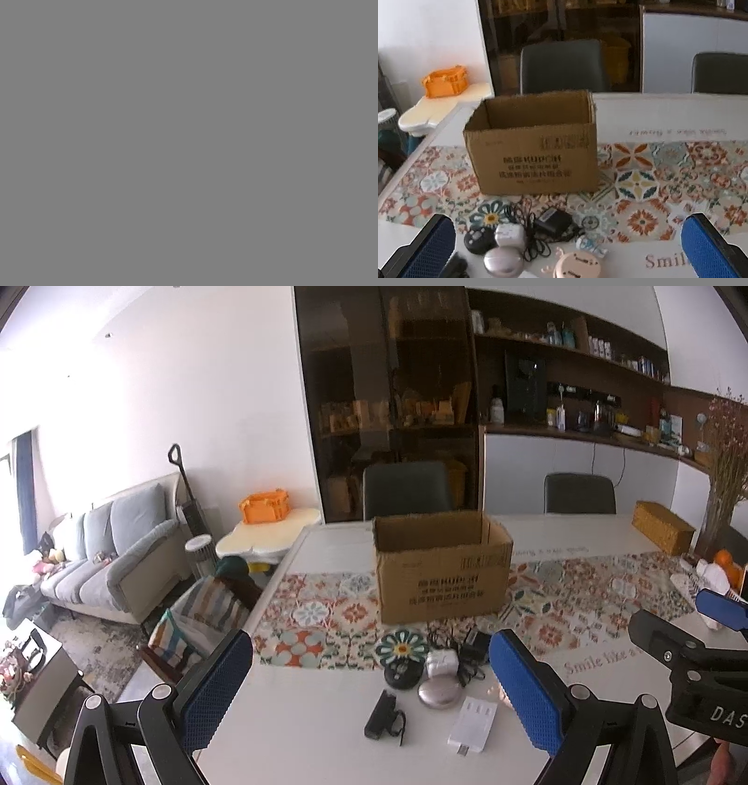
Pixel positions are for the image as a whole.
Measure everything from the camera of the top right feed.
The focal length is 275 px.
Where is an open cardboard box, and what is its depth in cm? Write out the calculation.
Pixel: (536, 141)
Edge pixels: (467, 150), (597, 140)
Size in pixels = √((597 - 467)² + (150 - 140)²) = 130 px
Physical size ≈ 23.1 cm
Depth = focal length × physical size / size in pixels = 275 × 23.1 / 130 = 48.9 cm
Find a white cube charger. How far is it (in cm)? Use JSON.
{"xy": [510, 236], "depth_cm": 39.5}
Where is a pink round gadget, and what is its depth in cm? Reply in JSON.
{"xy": [578, 275], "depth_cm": 33.9}
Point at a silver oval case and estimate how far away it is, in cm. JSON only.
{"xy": [501, 262], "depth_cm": 37.0}
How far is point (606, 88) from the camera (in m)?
1.201
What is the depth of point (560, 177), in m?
0.493
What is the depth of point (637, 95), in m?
0.889
